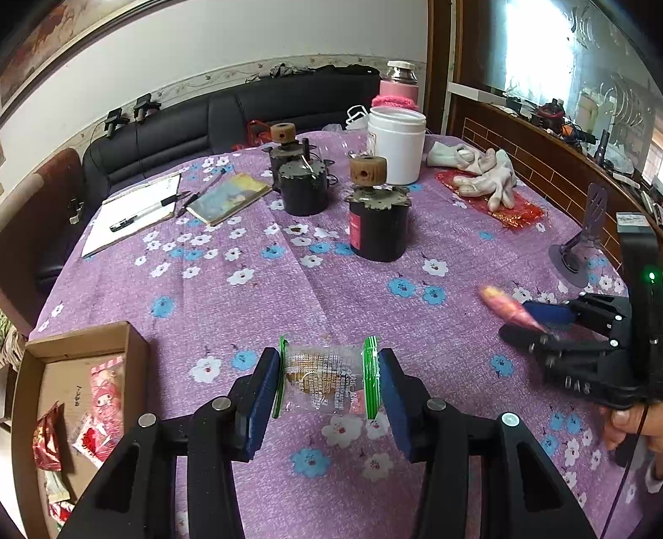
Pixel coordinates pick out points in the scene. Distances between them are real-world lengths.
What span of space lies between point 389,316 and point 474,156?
34.3cm

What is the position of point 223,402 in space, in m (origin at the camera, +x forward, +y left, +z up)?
(0.073, 0.036, -0.044)

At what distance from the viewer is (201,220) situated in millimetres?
318

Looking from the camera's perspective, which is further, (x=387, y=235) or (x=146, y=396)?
(x=387, y=235)

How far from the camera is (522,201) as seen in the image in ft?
1.082

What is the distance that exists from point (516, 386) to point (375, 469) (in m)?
0.132

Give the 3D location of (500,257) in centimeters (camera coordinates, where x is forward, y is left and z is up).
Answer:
(24.6, -18.9, 1.6)

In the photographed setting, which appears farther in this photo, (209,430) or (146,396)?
(146,396)

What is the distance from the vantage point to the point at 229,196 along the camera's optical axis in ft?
1.125

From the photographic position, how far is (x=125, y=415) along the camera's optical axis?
0.111 metres

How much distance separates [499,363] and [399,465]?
117mm

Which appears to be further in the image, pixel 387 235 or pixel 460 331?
pixel 387 235

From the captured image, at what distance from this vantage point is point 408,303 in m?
0.217

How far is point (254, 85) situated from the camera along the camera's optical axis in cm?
106.7

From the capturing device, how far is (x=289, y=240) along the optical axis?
27.2 centimetres

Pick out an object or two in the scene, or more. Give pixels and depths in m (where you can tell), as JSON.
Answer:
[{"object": "red foil packet", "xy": [46, 438]}, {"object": "pink cartoon packet", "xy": [106, 394]}, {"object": "small booklet", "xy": [230, 198], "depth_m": 0.341}, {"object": "white jar", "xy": [398, 147], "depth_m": 0.320}, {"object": "red foil sheet", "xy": [516, 215], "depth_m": 0.297}, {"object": "clear-wrapped biscuit", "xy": [327, 385]}]

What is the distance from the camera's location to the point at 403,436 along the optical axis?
0.069 meters

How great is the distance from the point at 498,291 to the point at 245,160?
0.436m
